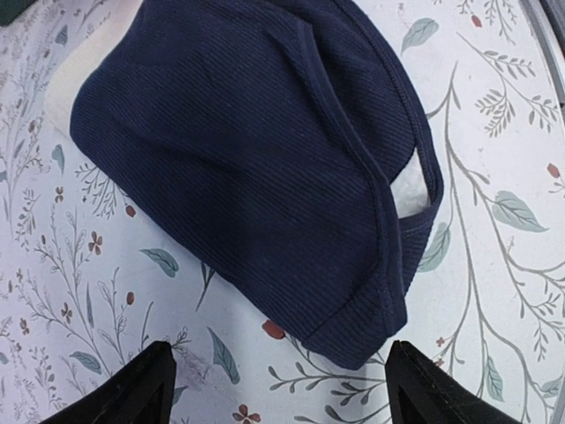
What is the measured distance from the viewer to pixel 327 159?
4.78 inches

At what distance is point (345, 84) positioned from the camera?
12.4 cm

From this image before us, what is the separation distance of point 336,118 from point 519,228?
0.320ft

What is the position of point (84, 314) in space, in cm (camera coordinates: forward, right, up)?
(16.0, -12.8, -7.0)

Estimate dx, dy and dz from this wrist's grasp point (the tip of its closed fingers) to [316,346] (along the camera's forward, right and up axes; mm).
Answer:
(18, 14, -4)

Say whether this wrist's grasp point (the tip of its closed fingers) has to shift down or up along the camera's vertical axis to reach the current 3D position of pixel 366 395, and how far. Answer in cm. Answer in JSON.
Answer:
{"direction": "down", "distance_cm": 3.5}

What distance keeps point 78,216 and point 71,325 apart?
0.077 meters

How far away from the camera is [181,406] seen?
139mm

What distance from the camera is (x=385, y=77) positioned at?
0.409ft

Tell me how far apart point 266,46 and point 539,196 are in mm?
149

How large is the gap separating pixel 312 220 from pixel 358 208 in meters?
0.019

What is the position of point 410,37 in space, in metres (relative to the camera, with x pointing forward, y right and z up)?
(0.125, 0.066, 0.086)

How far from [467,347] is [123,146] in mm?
196

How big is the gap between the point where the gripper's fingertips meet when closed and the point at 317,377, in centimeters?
4.3

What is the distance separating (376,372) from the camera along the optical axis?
4.62 inches

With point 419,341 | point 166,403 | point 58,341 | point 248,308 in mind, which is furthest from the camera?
point 58,341

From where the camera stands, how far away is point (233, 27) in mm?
130

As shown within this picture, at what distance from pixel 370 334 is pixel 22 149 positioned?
0.294 meters

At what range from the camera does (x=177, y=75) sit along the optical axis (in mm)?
130

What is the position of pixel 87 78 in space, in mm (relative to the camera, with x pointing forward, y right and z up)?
(143, -115, 77)

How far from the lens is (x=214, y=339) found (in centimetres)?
13.7

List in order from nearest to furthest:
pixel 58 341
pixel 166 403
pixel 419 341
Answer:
pixel 166 403 → pixel 419 341 → pixel 58 341

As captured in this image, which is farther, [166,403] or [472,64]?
[472,64]

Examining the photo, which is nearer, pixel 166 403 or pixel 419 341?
pixel 166 403

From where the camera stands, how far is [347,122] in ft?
0.384

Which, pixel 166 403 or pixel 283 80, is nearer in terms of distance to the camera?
pixel 166 403

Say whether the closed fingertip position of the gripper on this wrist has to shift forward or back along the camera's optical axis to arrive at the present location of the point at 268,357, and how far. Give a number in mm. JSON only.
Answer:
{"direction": "forward", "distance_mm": 36}
